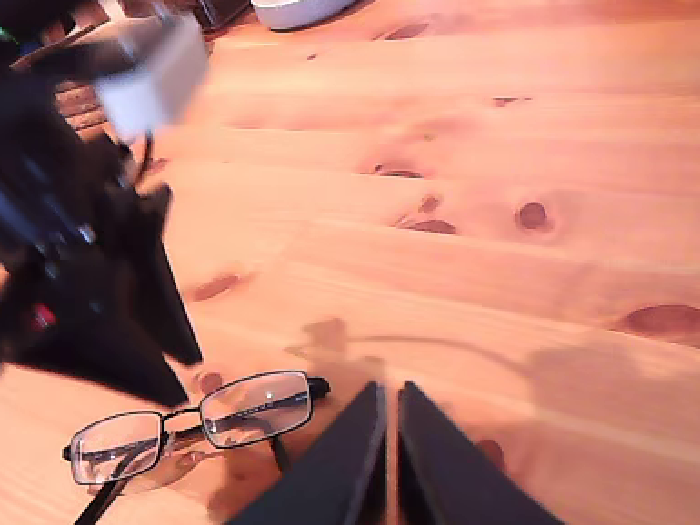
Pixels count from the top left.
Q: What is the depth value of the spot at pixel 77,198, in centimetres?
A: 31.2 cm
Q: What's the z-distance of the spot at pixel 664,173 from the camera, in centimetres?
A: 42.0 cm
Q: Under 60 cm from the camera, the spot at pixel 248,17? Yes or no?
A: no
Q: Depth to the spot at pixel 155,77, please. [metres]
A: 0.271 m
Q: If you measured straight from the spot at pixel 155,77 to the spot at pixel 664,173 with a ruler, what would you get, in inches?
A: 10.7 in
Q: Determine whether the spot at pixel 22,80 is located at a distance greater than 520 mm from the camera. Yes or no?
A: no
